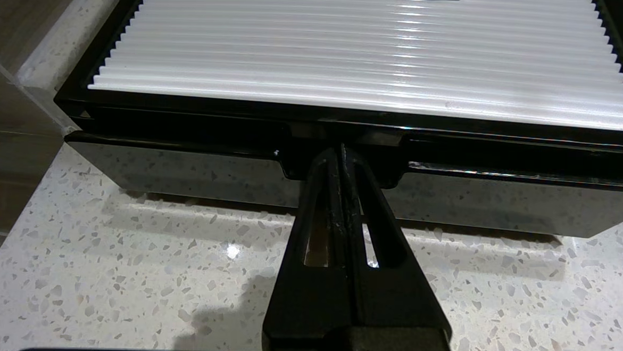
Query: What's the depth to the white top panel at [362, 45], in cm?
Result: 13 centimeters.
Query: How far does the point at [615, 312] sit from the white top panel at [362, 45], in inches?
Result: 6 inches.
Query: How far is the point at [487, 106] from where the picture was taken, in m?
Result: 0.12 meters.
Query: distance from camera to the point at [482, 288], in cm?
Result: 15 centimeters.
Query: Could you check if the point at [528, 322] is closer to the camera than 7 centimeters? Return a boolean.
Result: False
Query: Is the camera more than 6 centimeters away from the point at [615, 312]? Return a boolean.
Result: True
